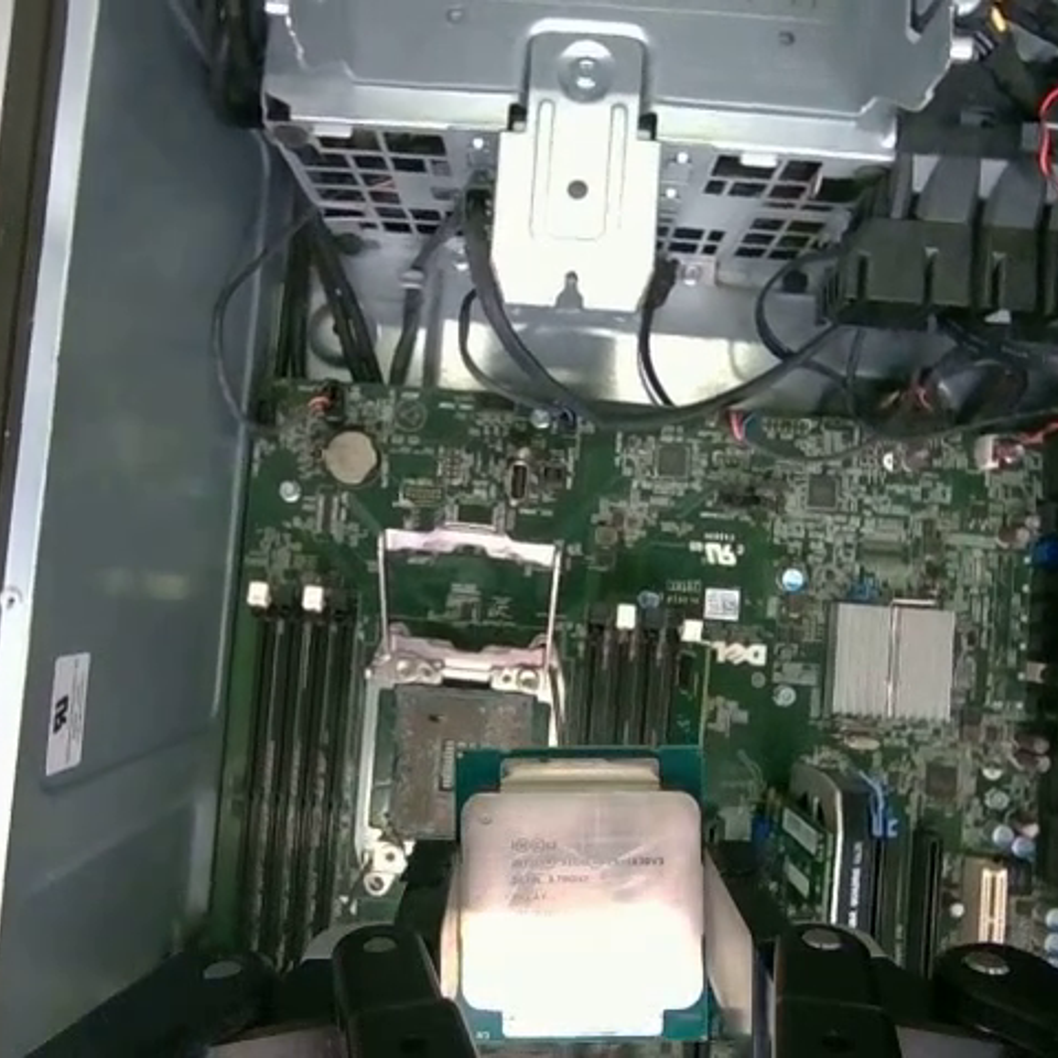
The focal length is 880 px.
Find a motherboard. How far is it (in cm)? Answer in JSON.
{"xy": [792, 600], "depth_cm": 33.1}
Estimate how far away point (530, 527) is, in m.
0.336
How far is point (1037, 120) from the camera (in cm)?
25.5
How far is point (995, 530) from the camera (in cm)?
33.3
